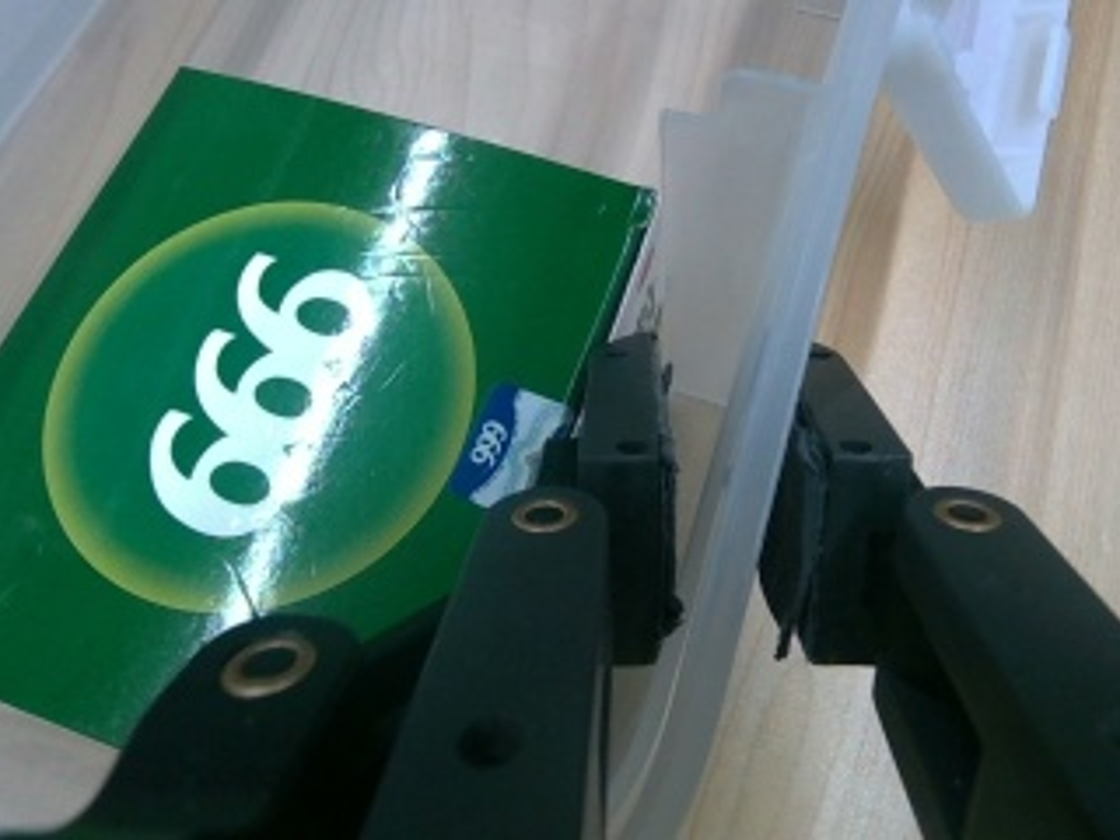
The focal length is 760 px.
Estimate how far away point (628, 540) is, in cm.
7.8
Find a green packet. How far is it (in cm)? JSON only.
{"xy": [278, 379], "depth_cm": 9.5}
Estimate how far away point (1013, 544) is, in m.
0.069
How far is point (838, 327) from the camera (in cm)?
18.3
